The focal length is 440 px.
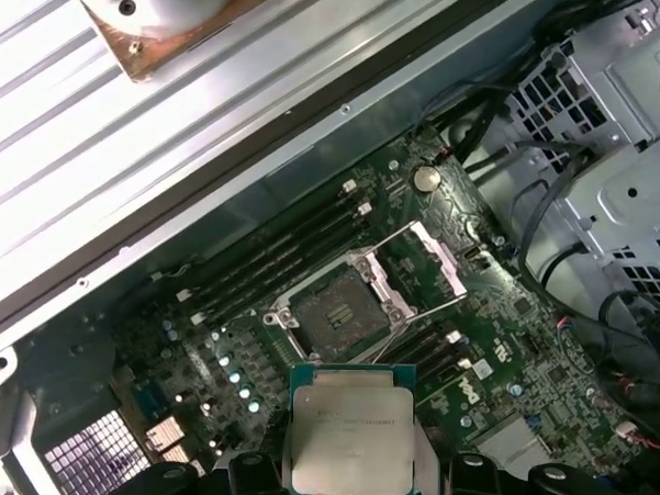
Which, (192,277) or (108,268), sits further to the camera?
(192,277)

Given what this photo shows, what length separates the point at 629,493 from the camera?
0.997ft

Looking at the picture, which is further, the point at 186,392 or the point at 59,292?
the point at 186,392

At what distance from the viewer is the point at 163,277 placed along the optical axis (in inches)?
11.93

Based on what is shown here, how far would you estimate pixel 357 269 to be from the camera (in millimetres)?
331

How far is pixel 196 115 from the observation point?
365 millimetres

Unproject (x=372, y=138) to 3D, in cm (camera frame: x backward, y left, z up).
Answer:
(-30.7, -3.0, 7.6)

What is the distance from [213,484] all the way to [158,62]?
1.144 feet

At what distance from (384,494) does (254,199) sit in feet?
0.554

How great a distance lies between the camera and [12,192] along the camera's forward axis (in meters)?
0.362

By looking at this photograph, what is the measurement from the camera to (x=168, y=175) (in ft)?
1.190

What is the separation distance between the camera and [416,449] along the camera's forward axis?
14.3 centimetres

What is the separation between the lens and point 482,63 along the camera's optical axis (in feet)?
0.973

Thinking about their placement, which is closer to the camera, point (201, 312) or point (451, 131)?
point (201, 312)

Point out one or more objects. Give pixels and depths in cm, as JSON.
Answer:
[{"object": "cpu", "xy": [351, 442], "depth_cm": 15.0}, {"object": "open socket", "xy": [335, 318], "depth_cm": 33.3}]

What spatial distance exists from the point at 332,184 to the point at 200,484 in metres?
0.258

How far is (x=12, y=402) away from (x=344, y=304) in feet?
0.689

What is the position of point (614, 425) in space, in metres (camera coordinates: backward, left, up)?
(-0.329, -0.218, -0.136)
